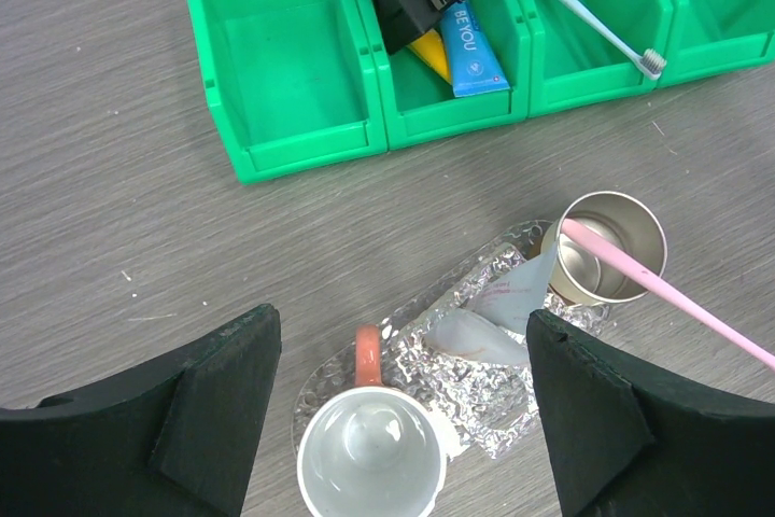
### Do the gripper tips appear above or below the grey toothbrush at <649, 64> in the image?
Below

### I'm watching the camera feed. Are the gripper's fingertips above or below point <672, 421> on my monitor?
Above

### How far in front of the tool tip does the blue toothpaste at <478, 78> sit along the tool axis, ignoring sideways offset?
27.0 centimeters

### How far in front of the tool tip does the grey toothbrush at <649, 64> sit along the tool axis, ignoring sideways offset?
27.7 centimeters

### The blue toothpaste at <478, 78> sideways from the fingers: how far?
Right: 5.8 centimeters

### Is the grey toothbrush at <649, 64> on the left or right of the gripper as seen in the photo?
Right

